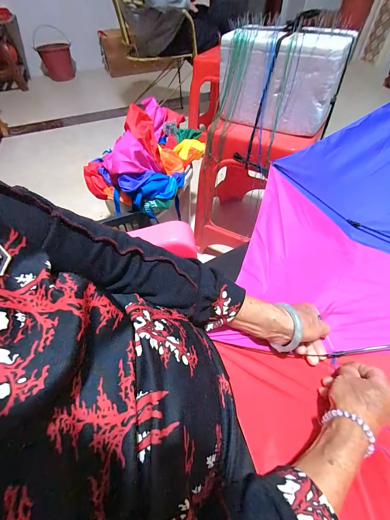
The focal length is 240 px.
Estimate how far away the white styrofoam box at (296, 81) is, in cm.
62.6
